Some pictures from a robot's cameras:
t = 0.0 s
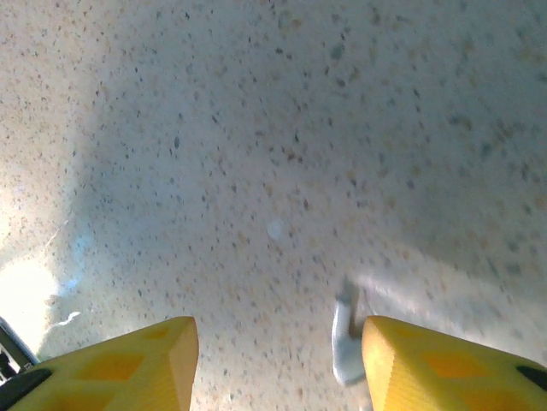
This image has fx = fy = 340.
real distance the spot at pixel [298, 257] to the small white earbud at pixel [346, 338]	38 mm
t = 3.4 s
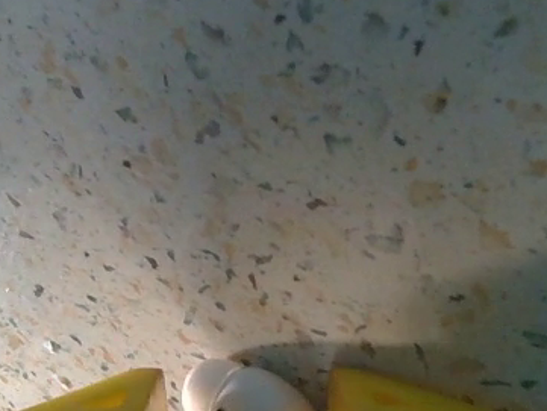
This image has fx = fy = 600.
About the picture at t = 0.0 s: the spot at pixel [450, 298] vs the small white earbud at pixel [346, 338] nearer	the spot at pixel [450, 298]
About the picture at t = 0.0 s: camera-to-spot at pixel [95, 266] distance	232 mm
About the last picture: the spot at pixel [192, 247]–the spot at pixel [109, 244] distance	18 mm
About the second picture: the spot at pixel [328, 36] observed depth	66 mm
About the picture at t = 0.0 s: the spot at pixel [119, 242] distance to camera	207 mm
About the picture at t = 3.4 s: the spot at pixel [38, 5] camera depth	81 mm
